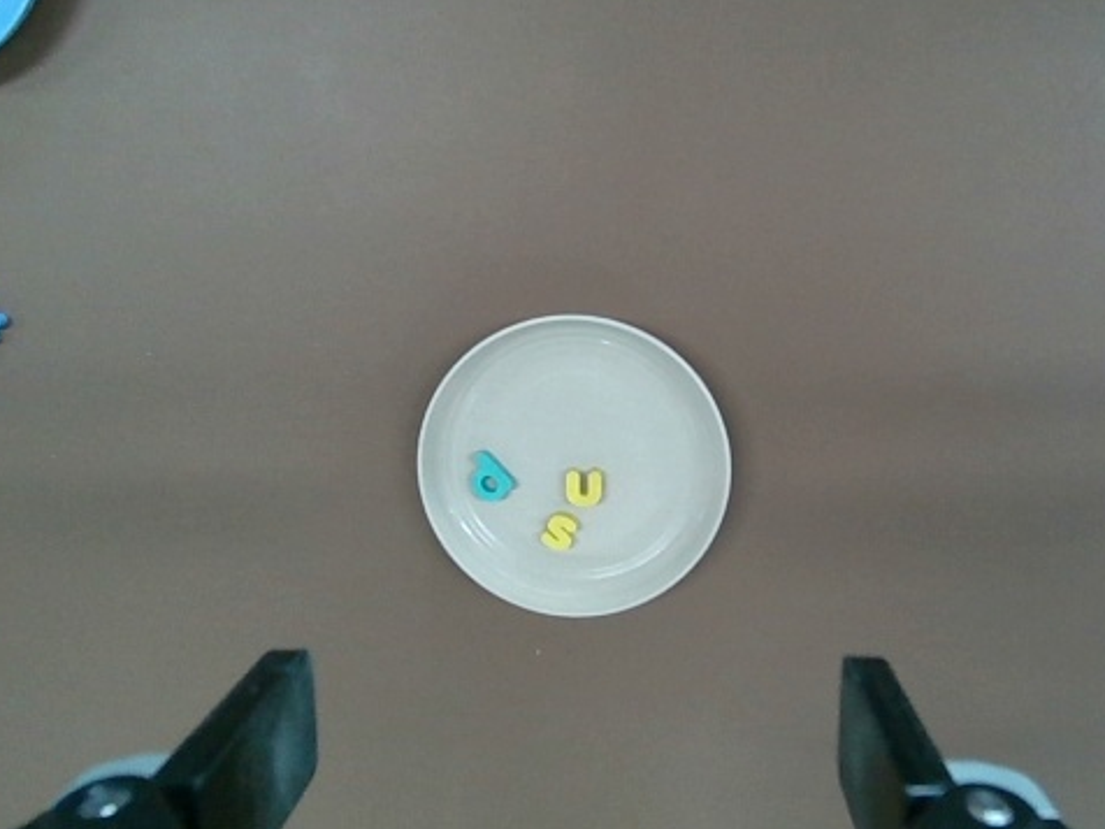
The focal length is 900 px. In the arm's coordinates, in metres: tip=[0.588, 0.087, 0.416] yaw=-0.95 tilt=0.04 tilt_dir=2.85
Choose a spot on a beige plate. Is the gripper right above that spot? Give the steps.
Beige plate: pixel (644, 414)
Where the gripper would land: (642, 353)
Offset right in the picture ≈ 0.002 m
Offset up in the picture ≈ -0.041 m
Picture right, in the arm's axes = (cos(yaw), sin(yaw)) = (cos(-0.95), sin(-0.95)) = (0.582, -0.813)
Picture up, in the arm's axes = (-sin(yaw), cos(yaw)) = (0.813, 0.582)
Move = offset right * picture right + offset up * picture up = 0.002 * (0.582, -0.813) + (-0.041) * (0.813, 0.582) = (-0.032, -0.025) m
Target = tip + move = (0.588, 0.087) + (-0.032, -0.025) = (0.556, 0.062) m
Length of the move = sqrt((-0.032)^2 + (-0.025)^2) = 0.041 m
Lined up (within 0.02 m)? 0.041 >= 0.02, so no
